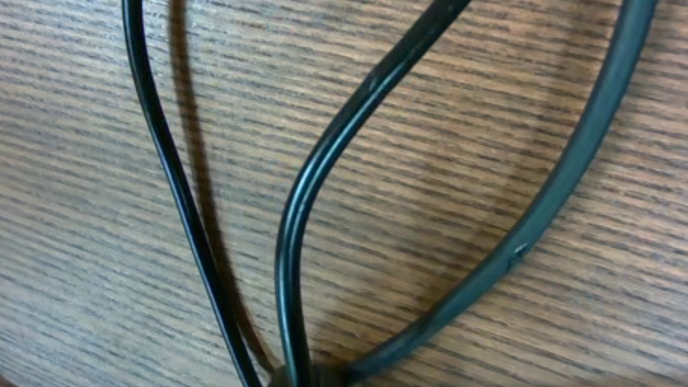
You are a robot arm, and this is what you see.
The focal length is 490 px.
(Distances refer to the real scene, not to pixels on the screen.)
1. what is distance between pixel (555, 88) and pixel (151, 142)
About 75 mm.
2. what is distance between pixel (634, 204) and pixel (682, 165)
About 8 mm.
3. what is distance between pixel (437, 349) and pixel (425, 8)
About 60 mm.
